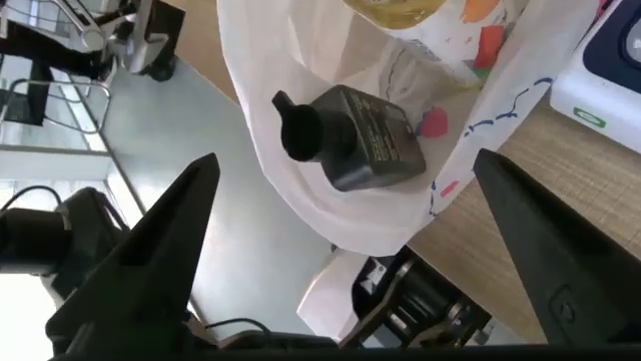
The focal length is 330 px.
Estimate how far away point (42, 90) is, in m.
2.359
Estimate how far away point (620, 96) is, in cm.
15.3
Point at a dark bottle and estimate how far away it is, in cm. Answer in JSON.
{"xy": [366, 140], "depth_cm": 19.5}
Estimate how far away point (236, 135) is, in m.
1.730
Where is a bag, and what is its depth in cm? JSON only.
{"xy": [259, 81], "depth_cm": 18.7}
